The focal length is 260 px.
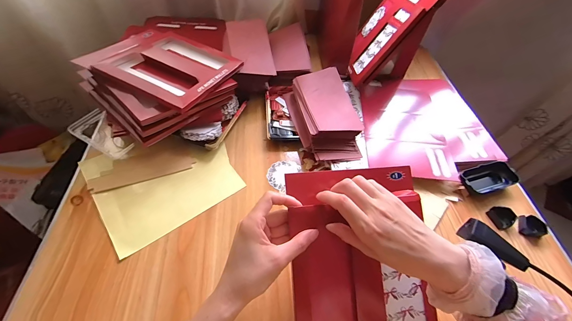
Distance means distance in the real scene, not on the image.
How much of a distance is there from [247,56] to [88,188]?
39.7 centimetres

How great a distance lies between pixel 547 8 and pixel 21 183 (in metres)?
1.907

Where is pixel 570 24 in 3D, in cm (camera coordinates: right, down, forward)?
(96.0, -46.0, 88.4)

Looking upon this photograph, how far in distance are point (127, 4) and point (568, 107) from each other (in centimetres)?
169.7

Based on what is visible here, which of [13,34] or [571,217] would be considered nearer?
[13,34]

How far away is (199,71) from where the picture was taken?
1.626 ft

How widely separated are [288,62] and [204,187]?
1.272 feet

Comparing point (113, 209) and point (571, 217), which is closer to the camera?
point (113, 209)

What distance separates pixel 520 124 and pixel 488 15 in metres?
0.516

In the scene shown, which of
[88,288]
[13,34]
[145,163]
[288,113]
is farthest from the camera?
[13,34]

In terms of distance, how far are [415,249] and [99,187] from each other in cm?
49.5

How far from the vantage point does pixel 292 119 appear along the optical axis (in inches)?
22.40

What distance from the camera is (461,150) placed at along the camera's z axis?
0.564 metres

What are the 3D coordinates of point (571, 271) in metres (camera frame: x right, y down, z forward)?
(0.467, 0.182, 0.429)

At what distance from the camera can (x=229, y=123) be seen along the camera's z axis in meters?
0.552

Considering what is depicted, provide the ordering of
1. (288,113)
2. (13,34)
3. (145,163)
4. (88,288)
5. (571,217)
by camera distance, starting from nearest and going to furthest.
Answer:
(88,288) → (145,163) → (288,113) → (13,34) → (571,217)

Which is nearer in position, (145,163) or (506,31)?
(145,163)

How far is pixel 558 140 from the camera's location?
1.174 m

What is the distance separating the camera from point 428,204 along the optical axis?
18.95 inches

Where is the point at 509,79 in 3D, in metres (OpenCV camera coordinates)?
(0.973, -0.354, 1.141)

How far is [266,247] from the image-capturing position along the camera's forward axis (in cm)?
30.3

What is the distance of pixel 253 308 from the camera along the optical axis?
365 millimetres

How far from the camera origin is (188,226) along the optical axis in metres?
0.429
